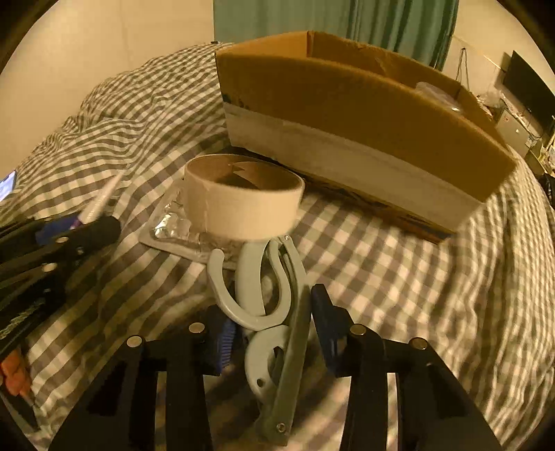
Q1. Looking at this photo, what's the depth of point (455, 294)? No need to be exact.
A1. 121 mm

Q2. How far is point (338, 281) away from point (108, 172)? No need to be exact.
A2. 239 mm

Q3. Which one's nearer, point (401, 90) or point (316, 92)?
A3. point (401, 90)

Q4. Range to point (363, 145)? No need to be exact.
A4. 116 mm

Q5. Which is nearer in depth, point (108, 172) or point (124, 214)?
A5. point (124, 214)

Q6. Tell me the distance from the camera to point (338, 281). No need to be exact.
A6. 133 mm

